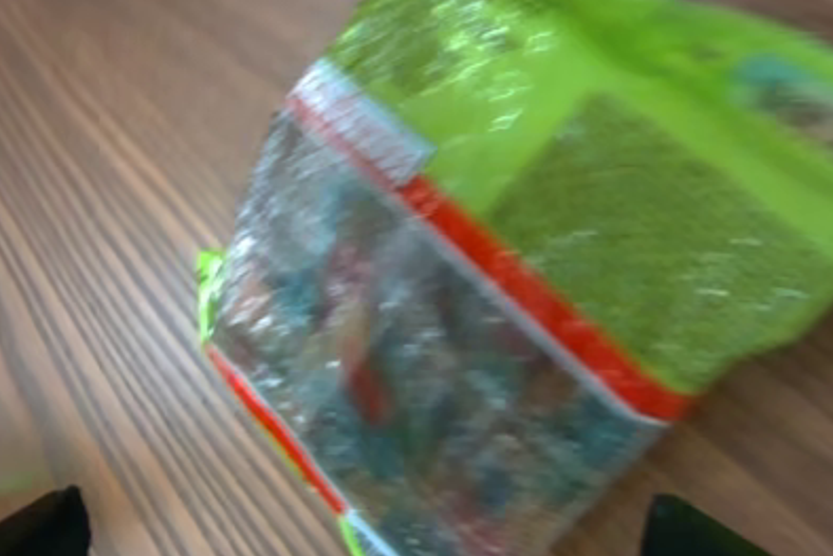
Prompt: How far is the packet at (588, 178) displaced sideways from the gripper fingers in centimetres?
Response: right 4.7 cm

Prompt: In the end effector's frame, what's the up/down move from the current aim to the packet in centimetres?
Response: up 3.0 cm

Prompt: Is the gripper going to be short of the packet even after moving 4.9 cm in the direction it points?
Response: yes

